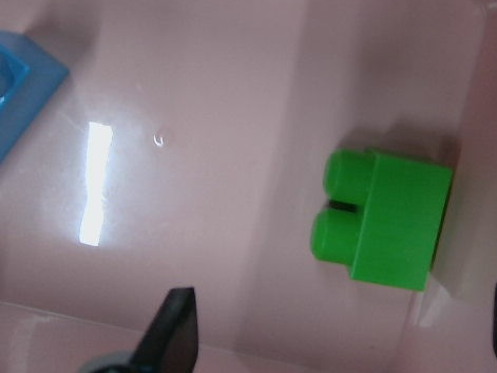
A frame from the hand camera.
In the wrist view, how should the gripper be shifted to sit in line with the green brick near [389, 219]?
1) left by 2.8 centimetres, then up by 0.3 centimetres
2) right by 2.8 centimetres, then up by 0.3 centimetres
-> 2
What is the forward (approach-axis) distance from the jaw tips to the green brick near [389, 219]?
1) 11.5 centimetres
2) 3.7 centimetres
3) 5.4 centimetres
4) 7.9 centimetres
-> 4
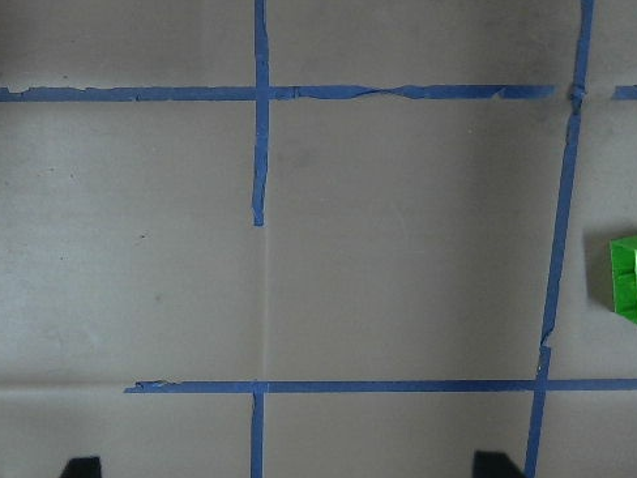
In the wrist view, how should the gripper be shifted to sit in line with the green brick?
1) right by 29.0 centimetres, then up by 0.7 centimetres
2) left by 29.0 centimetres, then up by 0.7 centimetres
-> 1
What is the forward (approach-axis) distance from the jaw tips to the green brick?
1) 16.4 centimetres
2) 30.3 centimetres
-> 2
